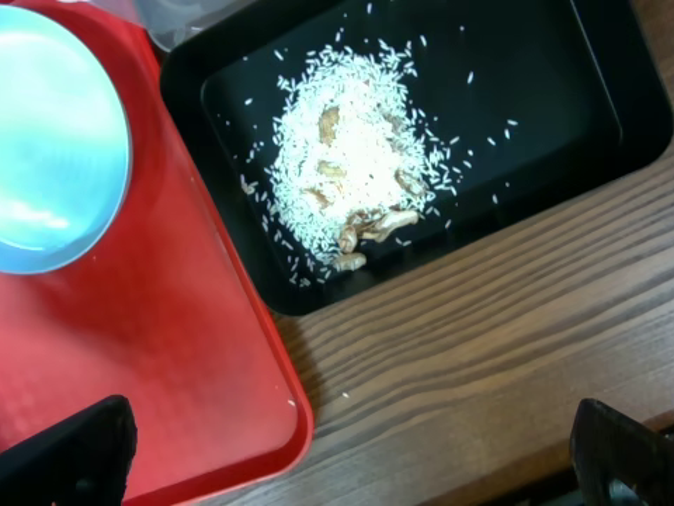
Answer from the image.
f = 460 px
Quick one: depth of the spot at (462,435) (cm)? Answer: 33.8 cm.
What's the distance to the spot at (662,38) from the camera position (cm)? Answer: 27.6 cm.
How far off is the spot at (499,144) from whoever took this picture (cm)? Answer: 29.9 cm.
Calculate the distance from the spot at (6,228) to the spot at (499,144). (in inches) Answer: 14.6 in.
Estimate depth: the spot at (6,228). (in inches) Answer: 14.0 in.
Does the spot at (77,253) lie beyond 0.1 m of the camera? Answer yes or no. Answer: Yes.
